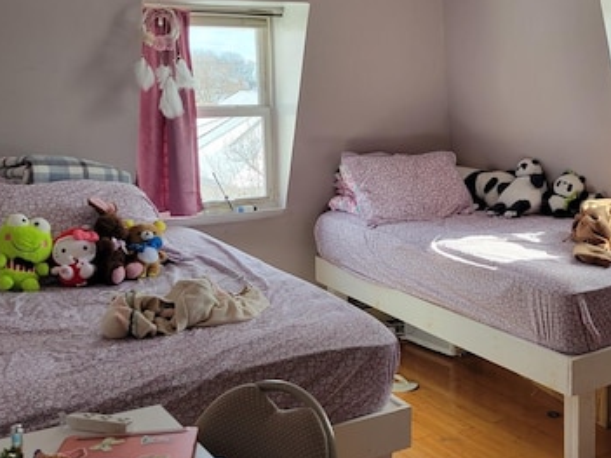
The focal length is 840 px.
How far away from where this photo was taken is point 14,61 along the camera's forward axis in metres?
3.91

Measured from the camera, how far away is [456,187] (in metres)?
4.47

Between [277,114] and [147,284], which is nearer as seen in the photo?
[147,284]

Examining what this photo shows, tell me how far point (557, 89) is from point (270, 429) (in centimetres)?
304

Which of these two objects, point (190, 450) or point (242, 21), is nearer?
point (190, 450)

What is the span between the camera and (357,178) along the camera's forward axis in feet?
14.5

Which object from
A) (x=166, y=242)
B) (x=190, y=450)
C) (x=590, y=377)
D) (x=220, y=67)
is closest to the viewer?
(x=190, y=450)

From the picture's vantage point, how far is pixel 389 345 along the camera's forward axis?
8.13 feet

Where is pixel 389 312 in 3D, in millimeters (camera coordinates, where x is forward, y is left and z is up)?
(3991, -400, -399)

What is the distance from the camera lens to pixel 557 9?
402 centimetres

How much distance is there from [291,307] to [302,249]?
1.97m

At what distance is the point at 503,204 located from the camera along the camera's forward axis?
4300 millimetres

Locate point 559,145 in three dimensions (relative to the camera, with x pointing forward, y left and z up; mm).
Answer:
(4190, -1298, 429)

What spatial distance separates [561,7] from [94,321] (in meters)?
2.66

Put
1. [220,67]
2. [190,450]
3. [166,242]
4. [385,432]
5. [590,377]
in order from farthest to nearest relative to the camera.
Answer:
[220,67] → [166,242] → [590,377] → [385,432] → [190,450]

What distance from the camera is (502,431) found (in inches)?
134

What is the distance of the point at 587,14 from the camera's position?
3.85 meters

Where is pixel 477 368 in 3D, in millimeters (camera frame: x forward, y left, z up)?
(4171, -870, -705)

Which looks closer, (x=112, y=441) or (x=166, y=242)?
(x=112, y=441)

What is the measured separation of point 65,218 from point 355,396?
1.58 meters

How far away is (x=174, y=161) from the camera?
14.4 feet

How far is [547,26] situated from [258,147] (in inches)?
66.6

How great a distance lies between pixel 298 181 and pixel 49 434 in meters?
2.99
